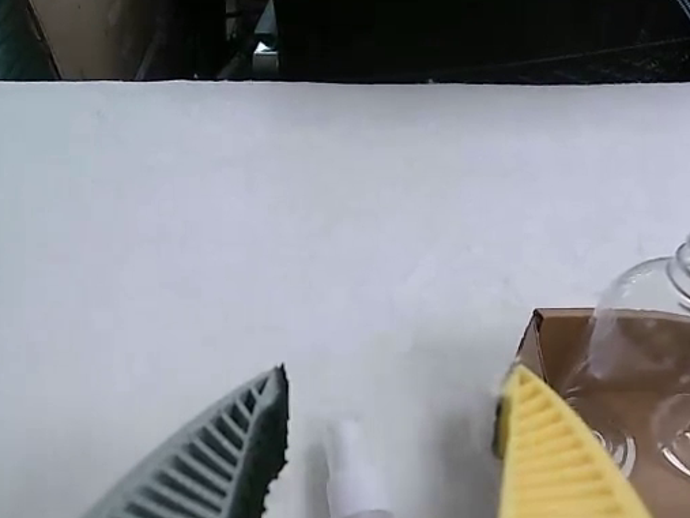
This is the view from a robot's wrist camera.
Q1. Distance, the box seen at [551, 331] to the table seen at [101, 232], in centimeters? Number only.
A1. 20.6

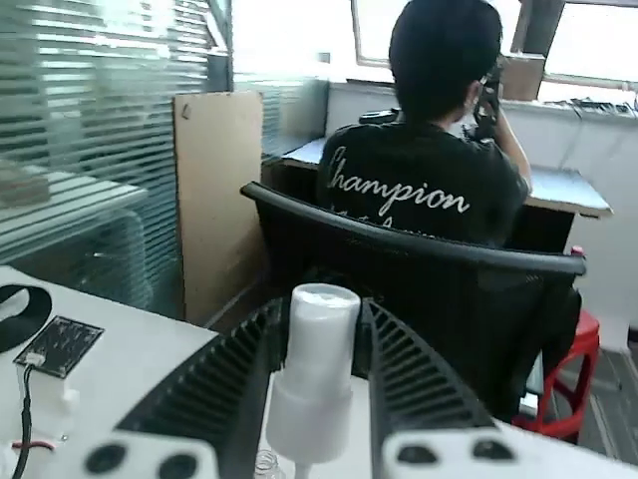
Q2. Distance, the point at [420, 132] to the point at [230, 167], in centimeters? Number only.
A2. 64.3

